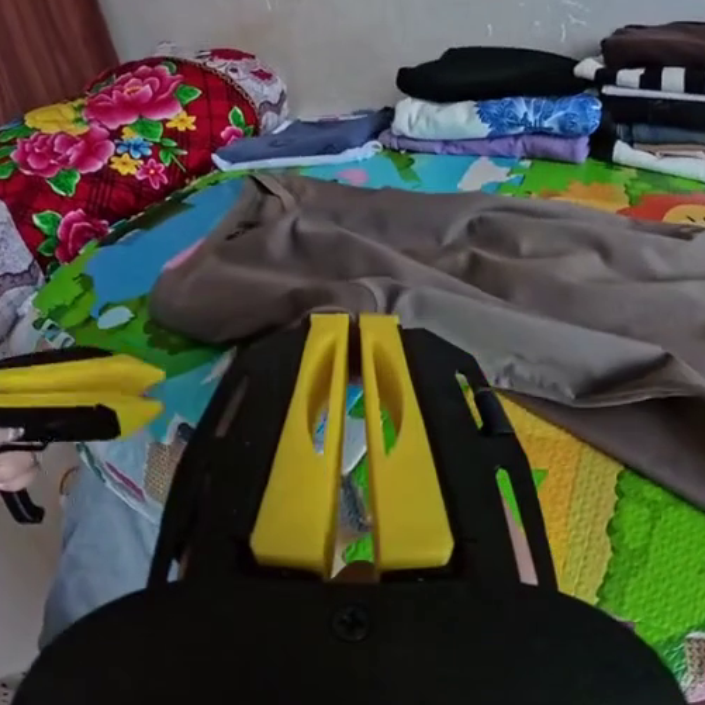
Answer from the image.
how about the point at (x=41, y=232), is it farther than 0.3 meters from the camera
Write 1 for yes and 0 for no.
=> 1
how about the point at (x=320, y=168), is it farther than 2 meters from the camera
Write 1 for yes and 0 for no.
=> 0
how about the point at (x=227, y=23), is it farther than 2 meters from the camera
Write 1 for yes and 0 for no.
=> 0
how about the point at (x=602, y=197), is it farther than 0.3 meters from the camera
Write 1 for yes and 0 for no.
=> 1
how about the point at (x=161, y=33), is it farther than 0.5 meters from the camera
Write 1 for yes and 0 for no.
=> 1
